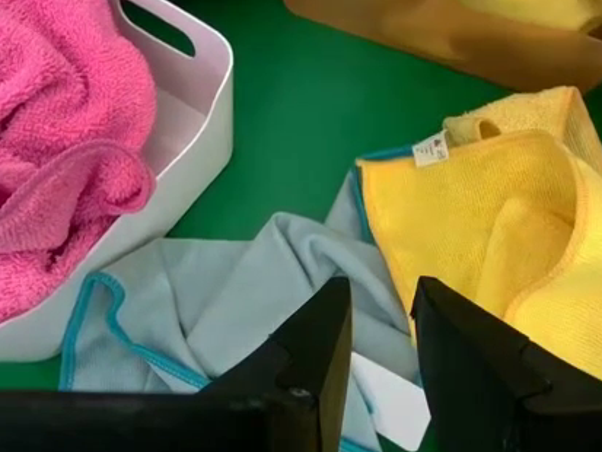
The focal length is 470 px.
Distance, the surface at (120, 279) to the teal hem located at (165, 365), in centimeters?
4.9 centimeters
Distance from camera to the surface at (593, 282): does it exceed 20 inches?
no
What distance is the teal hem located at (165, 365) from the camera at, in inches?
9.3 inches
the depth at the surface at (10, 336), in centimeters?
20.7 centimeters
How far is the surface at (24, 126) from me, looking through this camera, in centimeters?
22.6 centimeters
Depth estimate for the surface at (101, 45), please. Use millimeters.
244 millimeters
